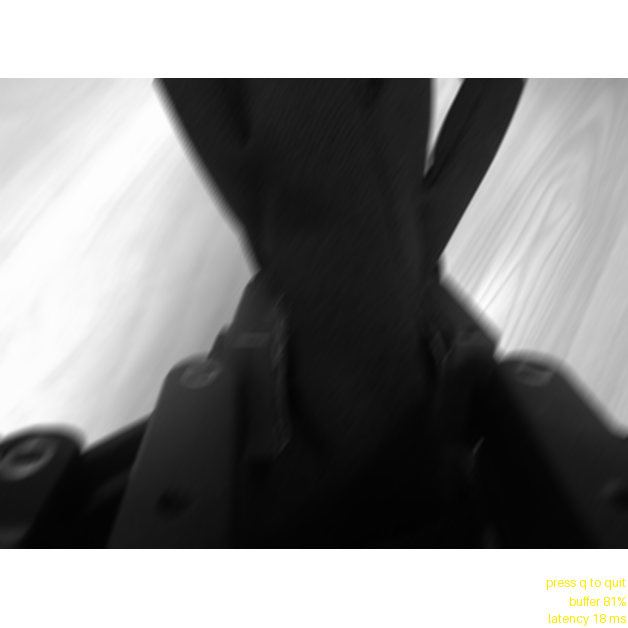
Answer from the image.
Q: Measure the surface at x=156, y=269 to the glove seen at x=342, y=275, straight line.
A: about 11.8 centimeters
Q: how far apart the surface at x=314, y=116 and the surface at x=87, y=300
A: about 13.3 centimeters
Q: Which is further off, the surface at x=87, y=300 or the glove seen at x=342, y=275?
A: the surface at x=87, y=300
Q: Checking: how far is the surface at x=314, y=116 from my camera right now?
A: about 7.9 centimeters
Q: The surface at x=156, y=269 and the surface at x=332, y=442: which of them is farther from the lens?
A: the surface at x=156, y=269
